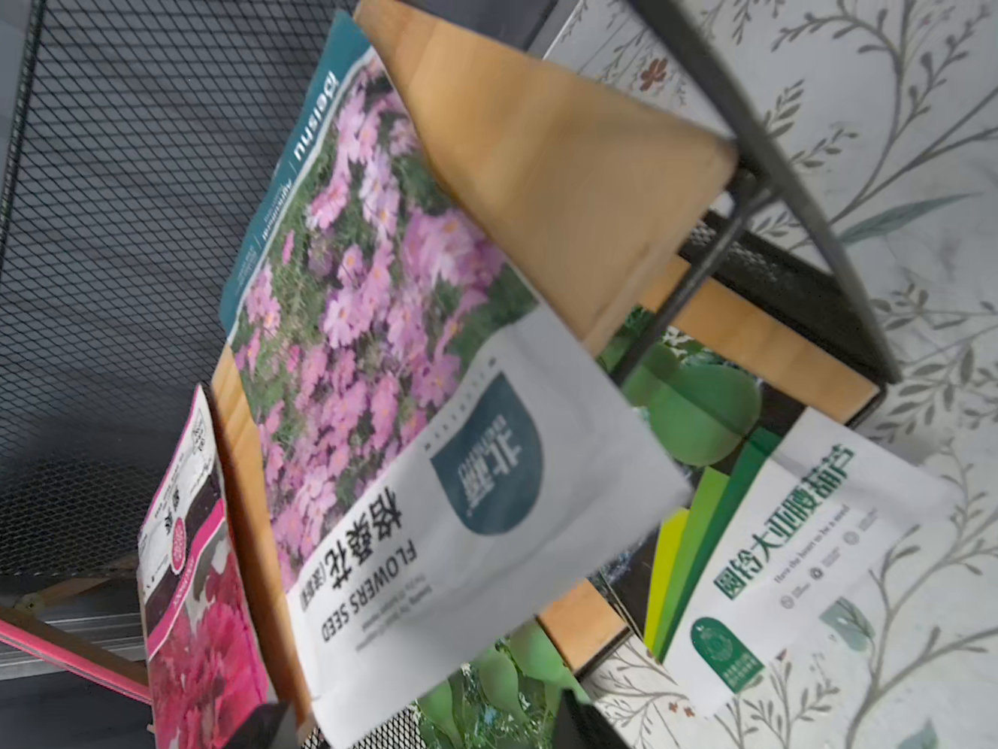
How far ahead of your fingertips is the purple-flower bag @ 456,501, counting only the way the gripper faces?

2.6 centimetres.

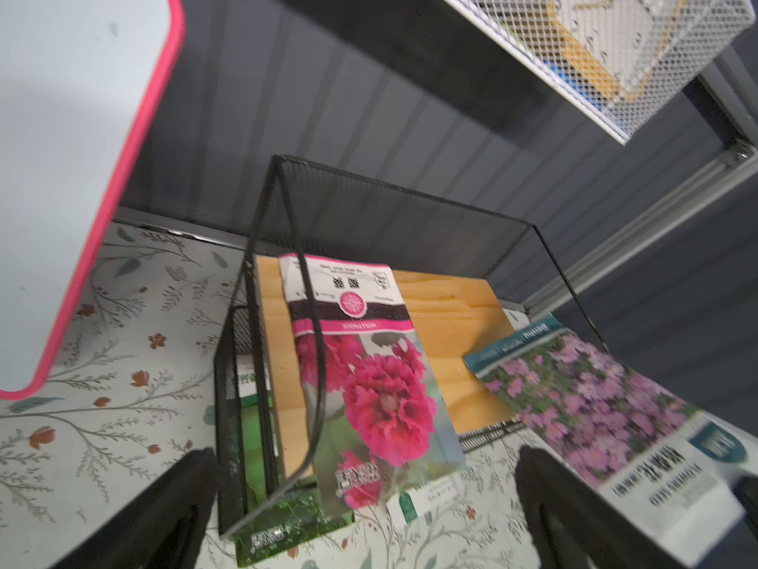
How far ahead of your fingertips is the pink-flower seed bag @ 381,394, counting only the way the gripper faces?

10.7 centimetres.

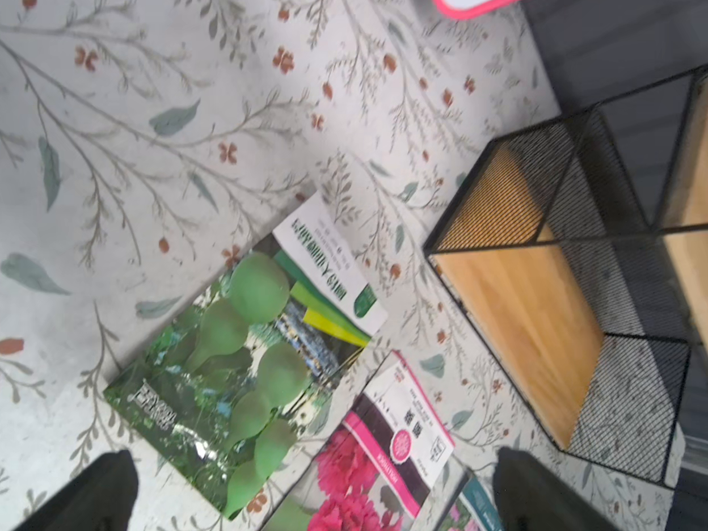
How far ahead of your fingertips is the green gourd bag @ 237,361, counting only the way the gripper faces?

12.5 centimetres.

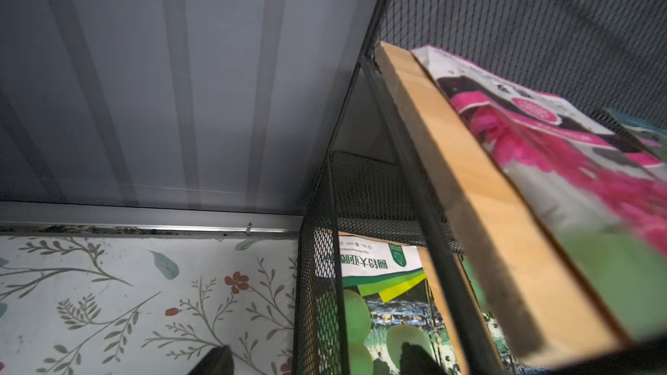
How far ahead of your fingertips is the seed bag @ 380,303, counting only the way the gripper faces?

10.2 centimetres.

